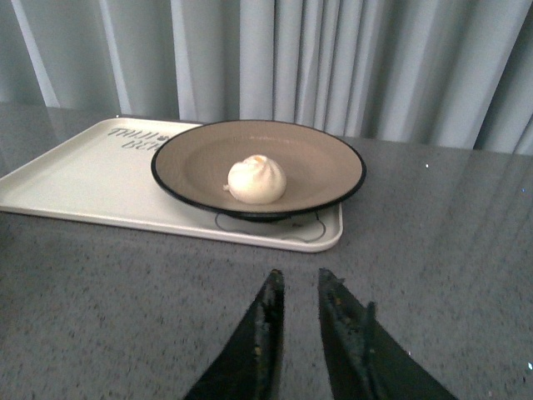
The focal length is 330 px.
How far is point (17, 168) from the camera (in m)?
0.45
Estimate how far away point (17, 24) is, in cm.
58.9
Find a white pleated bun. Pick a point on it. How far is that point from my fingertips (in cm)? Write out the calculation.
Where the fingertips would meet: pixel (292, 278), depth ≈ 10.0 cm
White pleated bun: pixel (256, 179), depth ≈ 32.6 cm
Ahead = object depth - fingertip depth = 32.6 - 10.0 = 22.6 cm
Right of the fingertips ≈ -1.8 cm
Down from the fingertips ≈ -4.7 cm
Total distance = √(ahead² + right² + down²) = √(22.6² + (-1.8)² + (-4.7)²) = 23.2 cm
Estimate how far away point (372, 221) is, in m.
0.36
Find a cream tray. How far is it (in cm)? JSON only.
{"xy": [75, 171], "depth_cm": 43.9}
